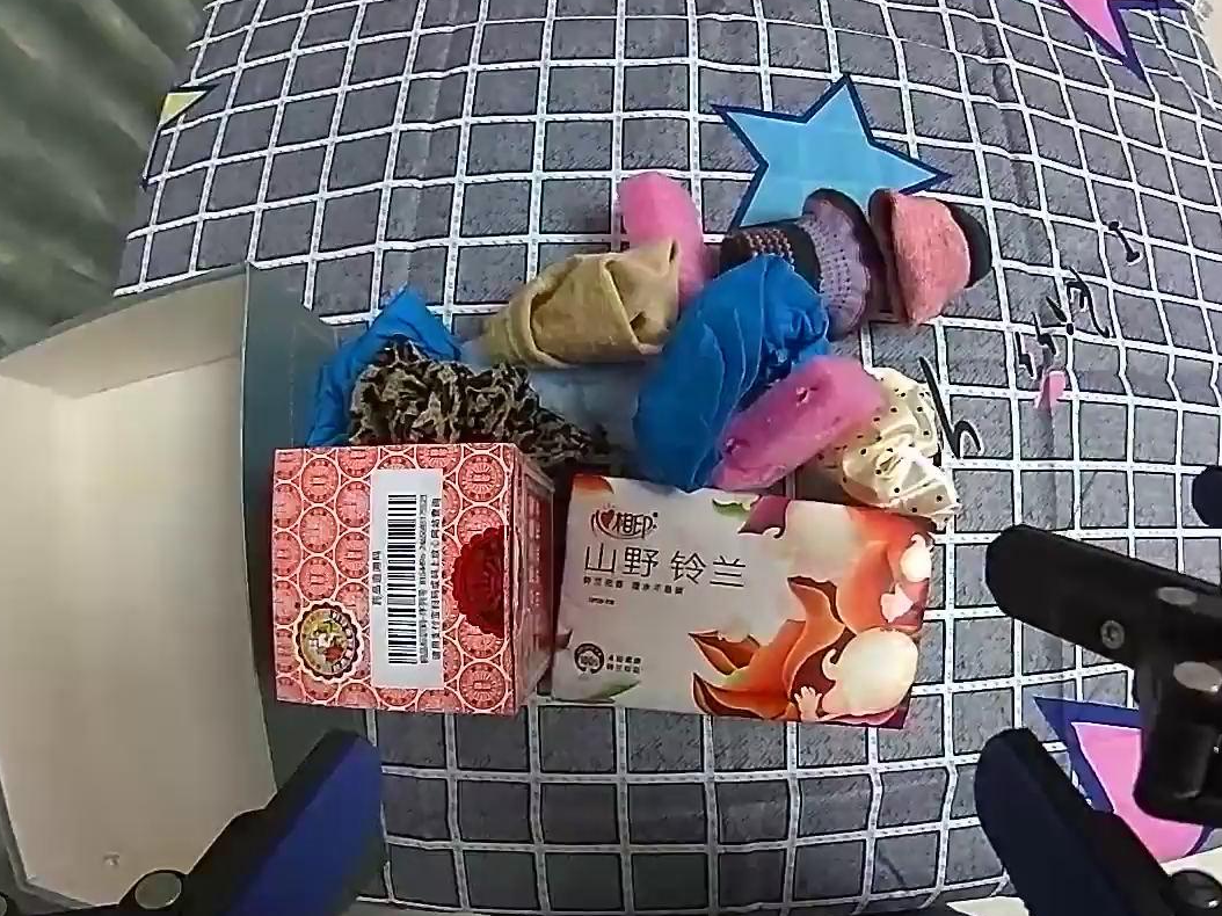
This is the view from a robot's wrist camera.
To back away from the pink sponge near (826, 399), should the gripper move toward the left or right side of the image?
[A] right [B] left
B
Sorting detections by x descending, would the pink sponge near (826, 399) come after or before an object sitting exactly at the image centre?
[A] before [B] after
A
